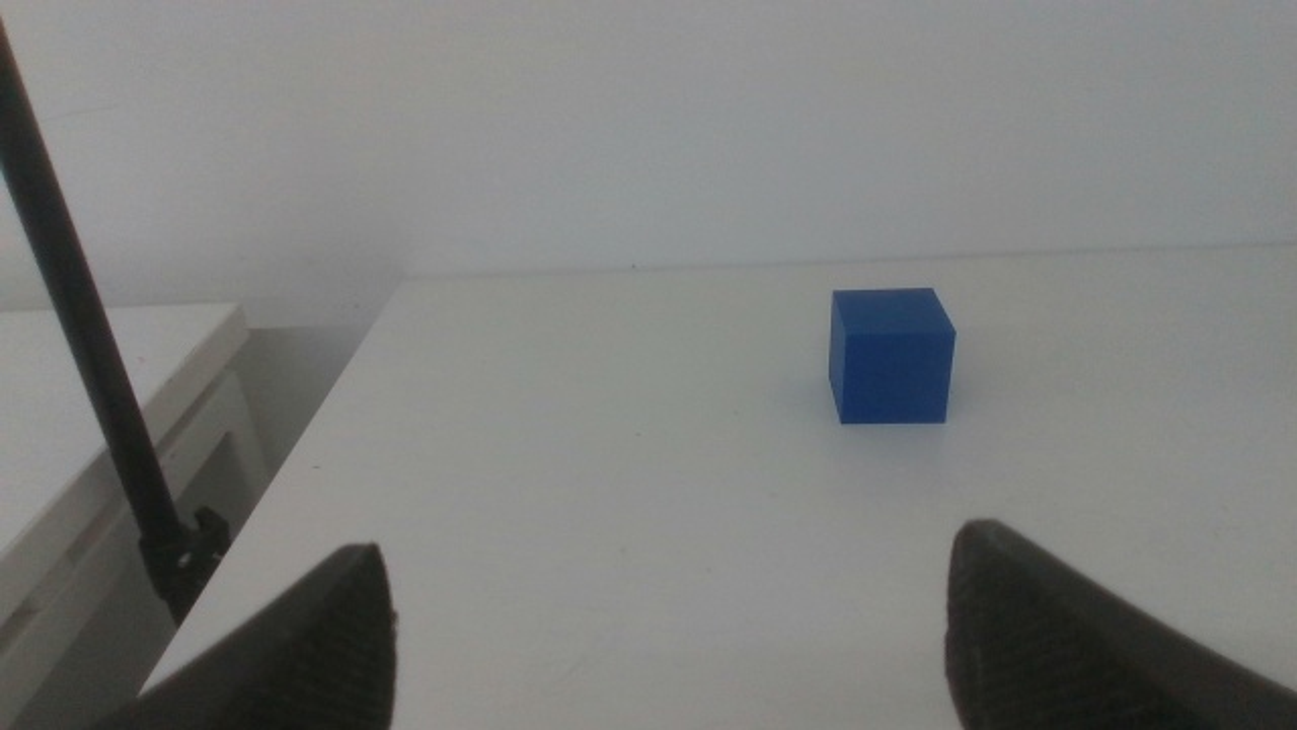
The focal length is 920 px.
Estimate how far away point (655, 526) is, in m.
0.400
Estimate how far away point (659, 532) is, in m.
0.396
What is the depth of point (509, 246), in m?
0.644
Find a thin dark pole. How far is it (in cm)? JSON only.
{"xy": [92, 333], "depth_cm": 41.8}
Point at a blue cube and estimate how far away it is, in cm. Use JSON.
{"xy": [890, 355], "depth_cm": 44.3}
